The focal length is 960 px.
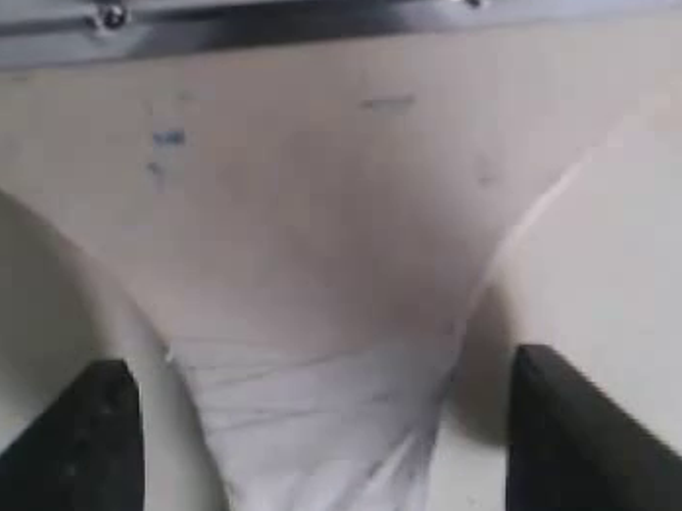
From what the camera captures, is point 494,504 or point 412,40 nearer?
point 412,40

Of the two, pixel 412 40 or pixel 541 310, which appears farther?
pixel 541 310

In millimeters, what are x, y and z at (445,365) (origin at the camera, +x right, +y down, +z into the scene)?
(13, 14, 125)

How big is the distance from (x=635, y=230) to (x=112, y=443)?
0.231 feet

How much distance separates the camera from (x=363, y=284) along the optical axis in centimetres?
11.9

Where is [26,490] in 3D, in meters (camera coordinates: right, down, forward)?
(-0.028, 0.021, 0.088)

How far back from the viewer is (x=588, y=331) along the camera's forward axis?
0.131 metres

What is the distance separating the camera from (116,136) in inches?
4.29

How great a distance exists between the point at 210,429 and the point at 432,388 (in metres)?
0.029

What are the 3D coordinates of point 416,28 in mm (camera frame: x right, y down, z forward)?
(9, -26, 108)

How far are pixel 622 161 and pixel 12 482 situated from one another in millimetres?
81

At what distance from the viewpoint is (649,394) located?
134 millimetres

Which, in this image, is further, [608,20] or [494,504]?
[494,504]

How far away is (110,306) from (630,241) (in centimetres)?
6.8

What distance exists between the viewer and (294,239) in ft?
0.381

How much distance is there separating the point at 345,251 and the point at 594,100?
0.114 feet

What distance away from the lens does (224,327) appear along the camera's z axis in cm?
12.0

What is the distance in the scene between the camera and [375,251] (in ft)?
0.384

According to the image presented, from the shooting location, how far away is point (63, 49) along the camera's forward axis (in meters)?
0.106

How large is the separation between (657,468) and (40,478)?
0.183 feet

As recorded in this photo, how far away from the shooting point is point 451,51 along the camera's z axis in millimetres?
109
